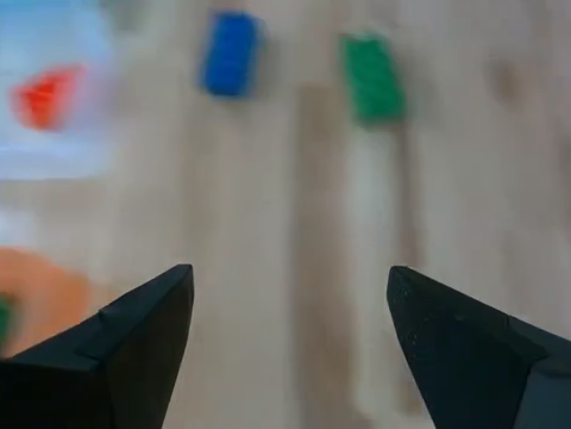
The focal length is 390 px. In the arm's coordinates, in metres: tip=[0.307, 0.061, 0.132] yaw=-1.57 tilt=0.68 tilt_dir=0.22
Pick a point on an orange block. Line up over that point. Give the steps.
Orange block: pixel (44, 94)
Going straight down, the gripper lands at: (320, 317)
Gap right in the image ≈ -0.211 m
Gap up in the image ≈ 0.173 m
Image right, in the arm's axes = (cos(yaw), sin(yaw)) = (cos(-1.57), sin(-1.57)) = (0.001, -1.000)
Image up, in the arm's axes = (-sin(yaw), cos(yaw)) = (1.000, 0.001)
Move = gap right × image right + gap up × image up = -0.211 × (0.001, -1.000) + 0.173 × (1.000, 0.001) = (0.173, 0.211) m
Goal = tip + move = (0.307, 0.061) + (0.173, 0.211) = (0.480, 0.272) m
Distance to move = √(0.173² + 0.211²) = 0.273 m
Lined up to begin with (within 0.02 m)? 0.273 ≥ 0.02, so no
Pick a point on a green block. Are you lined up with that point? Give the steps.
Green block: pixel (377, 95)
Going straight down, the gripper lands at: (320, 317)
Gap right in the image ≈ 0.046 m
Gap up in the image ≈ 0.143 m
Image right, in the arm's axes = (cos(yaw), sin(yaw)) = (cos(-1.57), sin(-1.57)) = (0.001, -1.000)
Image up, in the arm's axes = (-sin(yaw), cos(yaw)) = (1.000, 0.001)
Move = gap right × image right + gap up × image up = 0.046 × (0.001, -1.000) + 0.143 × (1.000, 0.001) = (0.143, -0.046) m
Goal = tip + move = (0.307, 0.061) + (0.143, -0.046) = (0.450, 0.015) m
Distance to move = √(0.143² + (-0.046)²) = 0.150 m
Lined up (within 0.02 m)? 0.150 ≥ 0.02, so no
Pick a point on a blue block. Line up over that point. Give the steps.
Blue block: pixel (230, 58)
Going straight down, the gripper lands at: (320, 317)
Gap right in the image ≈ -0.058 m
Gap up in the image ≈ 0.187 m
Image right, in the arm's axes = (cos(yaw), sin(yaw)) = (cos(-1.57), sin(-1.57)) = (0.001, -1.000)
Image up, in the arm's axes = (-sin(yaw), cos(yaw)) = (1.000, 0.001)
Move = gap right × image right + gap up × image up = -0.058 × (0.001, -1.000) + 0.187 × (1.000, 0.001) = (0.187, 0.058) m
Goal = tip + move = (0.307, 0.061) + (0.187, 0.058) = (0.494, 0.119) m
Distance to move = √(0.187² + 0.058²) = 0.196 m
Lined up to begin with (within 0.02 m)? 0.196 ≥ 0.02, so no
